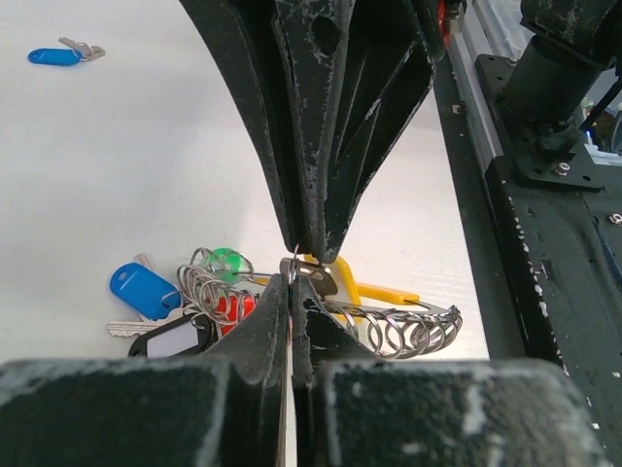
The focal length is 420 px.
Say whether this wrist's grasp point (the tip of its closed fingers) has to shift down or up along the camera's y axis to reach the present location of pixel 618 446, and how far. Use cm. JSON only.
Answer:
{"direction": "down", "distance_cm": 8.9}

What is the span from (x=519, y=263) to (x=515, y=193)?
64 mm

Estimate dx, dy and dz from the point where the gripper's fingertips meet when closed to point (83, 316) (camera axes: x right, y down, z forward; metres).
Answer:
(-0.118, 0.027, 0.075)

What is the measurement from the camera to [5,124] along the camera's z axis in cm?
31.6

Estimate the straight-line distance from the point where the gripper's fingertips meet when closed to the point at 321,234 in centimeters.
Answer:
2.1

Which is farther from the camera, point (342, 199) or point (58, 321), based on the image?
point (58, 321)

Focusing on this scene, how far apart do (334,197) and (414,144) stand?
24.0 cm

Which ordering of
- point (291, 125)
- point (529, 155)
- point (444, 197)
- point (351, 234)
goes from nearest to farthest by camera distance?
point (291, 125), point (351, 234), point (444, 197), point (529, 155)

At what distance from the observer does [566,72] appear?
33.2 centimetres

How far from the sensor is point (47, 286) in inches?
9.17

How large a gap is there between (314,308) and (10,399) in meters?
0.083

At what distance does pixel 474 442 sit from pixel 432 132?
37.2cm

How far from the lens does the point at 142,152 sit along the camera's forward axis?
313 millimetres

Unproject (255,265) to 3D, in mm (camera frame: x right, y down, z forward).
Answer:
(-35, 20, 261)

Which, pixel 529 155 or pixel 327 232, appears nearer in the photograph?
pixel 327 232

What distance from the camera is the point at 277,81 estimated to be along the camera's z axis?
12.3 cm

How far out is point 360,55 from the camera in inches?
5.27

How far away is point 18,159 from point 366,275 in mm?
260

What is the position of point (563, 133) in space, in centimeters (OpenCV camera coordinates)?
(21.9, -8.7, 37.0)

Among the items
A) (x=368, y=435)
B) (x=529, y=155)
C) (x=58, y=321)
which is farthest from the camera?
(x=529, y=155)

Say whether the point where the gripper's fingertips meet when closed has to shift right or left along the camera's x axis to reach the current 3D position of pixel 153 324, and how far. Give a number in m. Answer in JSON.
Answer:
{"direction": "left", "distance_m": 0.078}

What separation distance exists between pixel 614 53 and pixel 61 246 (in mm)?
394

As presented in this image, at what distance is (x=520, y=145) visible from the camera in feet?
1.152

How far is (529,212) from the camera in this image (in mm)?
317

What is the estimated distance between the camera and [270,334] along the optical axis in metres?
0.091

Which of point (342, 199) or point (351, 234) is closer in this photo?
point (342, 199)

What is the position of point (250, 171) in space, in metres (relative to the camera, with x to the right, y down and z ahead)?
(-0.046, -0.046, 0.314)
